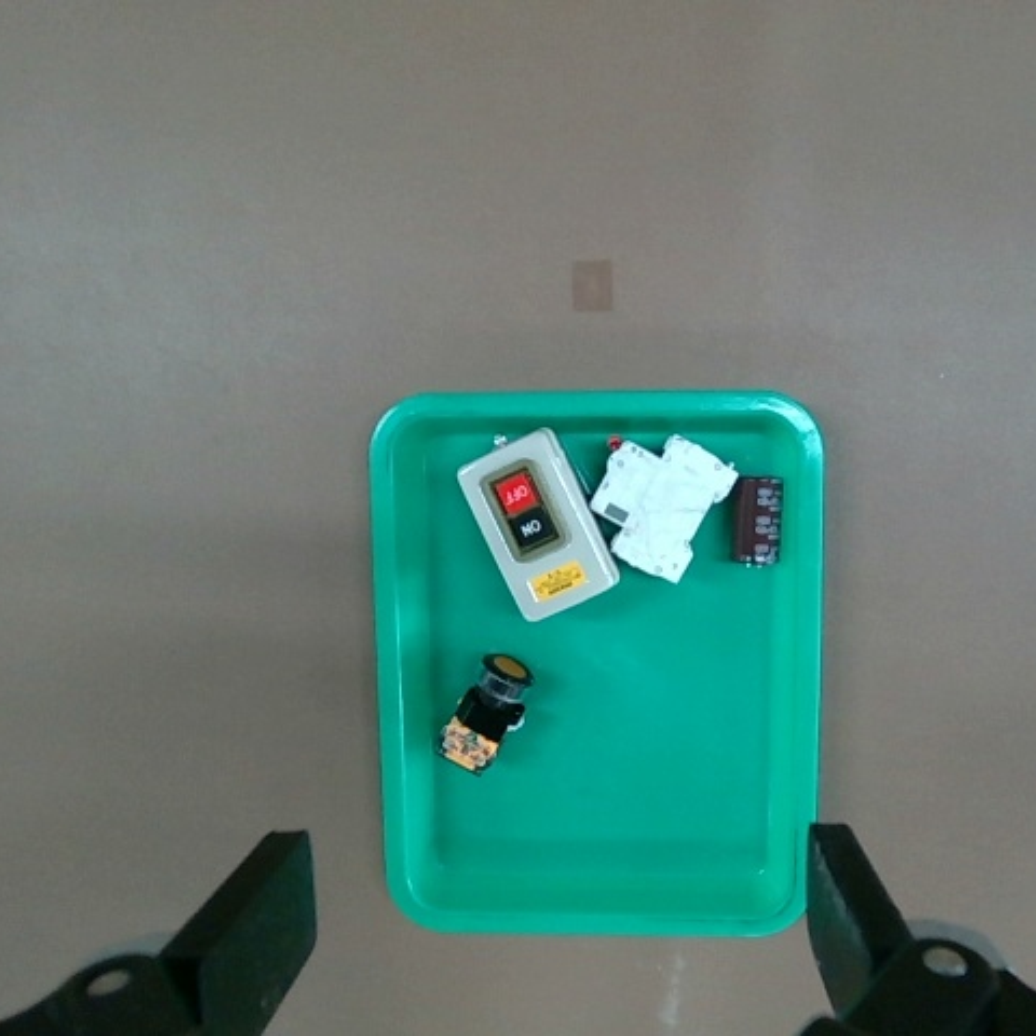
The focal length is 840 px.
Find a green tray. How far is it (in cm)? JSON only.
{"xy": [646, 808], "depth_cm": 53.1}
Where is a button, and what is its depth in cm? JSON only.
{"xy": [532, 527], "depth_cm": 46.1}
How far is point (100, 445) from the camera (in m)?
0.521
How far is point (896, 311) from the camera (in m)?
0.493
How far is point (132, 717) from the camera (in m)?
0.540
